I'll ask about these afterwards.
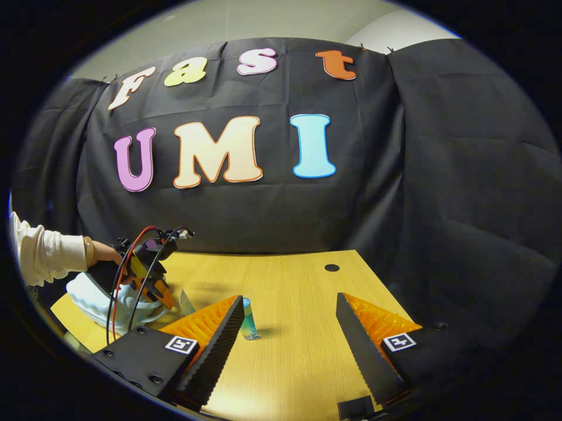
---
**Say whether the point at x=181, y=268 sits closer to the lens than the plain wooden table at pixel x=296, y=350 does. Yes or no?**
no

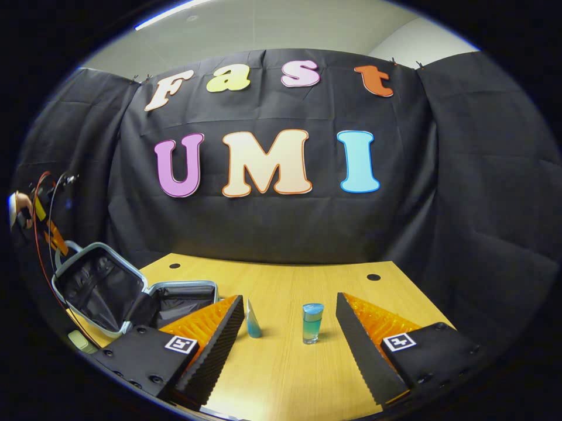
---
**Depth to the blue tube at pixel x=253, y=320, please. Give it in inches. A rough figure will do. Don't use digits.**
fourteen inches

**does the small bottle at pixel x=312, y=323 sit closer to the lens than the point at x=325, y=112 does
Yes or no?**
yes

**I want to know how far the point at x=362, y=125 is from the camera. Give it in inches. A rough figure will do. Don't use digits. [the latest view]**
thirty inches

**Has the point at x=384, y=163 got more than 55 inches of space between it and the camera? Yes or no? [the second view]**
no

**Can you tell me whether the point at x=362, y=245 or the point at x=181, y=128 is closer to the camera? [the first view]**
the point at x=181, y=128

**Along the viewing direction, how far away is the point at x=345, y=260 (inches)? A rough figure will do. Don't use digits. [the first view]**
twenty-eight inches

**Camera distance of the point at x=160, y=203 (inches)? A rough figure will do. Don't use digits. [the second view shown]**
thirty-three inches

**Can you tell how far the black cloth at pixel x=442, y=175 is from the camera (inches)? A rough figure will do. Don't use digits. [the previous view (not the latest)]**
twenty-three inches

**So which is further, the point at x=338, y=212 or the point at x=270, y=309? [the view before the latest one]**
the point at x=338, y=212

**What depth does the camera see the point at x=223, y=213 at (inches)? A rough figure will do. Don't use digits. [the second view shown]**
thirty-two inches

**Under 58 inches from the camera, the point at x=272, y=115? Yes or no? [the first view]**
yes

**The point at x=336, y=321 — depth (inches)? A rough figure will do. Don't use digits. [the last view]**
sixteen inches

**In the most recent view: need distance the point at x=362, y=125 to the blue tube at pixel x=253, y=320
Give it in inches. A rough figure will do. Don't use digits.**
thirty-eight inches

